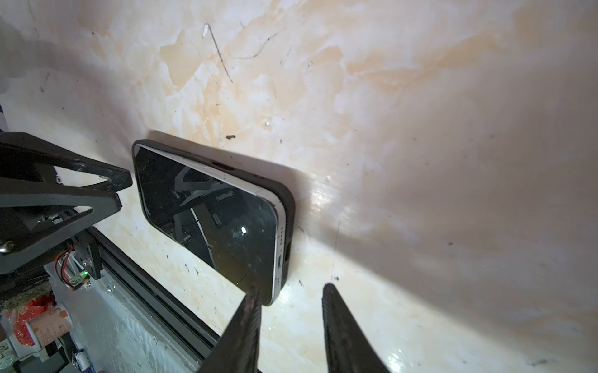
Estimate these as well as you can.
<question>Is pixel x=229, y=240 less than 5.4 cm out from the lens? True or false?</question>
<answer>False</answer>
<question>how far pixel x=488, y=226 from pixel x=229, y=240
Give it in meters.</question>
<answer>0.126 m</answer>
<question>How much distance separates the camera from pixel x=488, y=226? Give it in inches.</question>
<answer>3.1 in</answer>
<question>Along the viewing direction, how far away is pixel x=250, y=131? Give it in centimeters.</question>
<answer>12.4 cm</answer>
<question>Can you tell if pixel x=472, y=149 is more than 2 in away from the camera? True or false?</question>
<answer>True</answer>
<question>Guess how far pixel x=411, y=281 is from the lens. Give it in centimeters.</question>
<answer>9.8 cm</answer>
